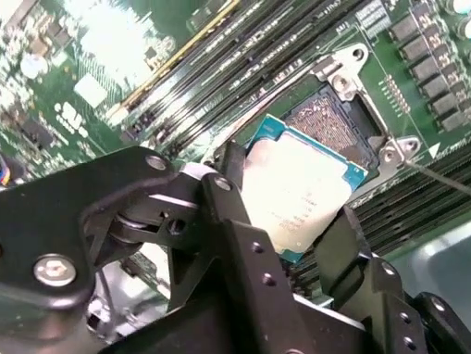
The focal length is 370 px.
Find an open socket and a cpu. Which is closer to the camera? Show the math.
Open socket: at (339, 111), depth: about 18.2 cm
Cpu: at (302, 195), depth: about 14.4 cm
Compare the depths: 14.4 < 18.2
Answer: cpu
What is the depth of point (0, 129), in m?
0.199
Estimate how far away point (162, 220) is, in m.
0.106
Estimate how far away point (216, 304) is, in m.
0.075
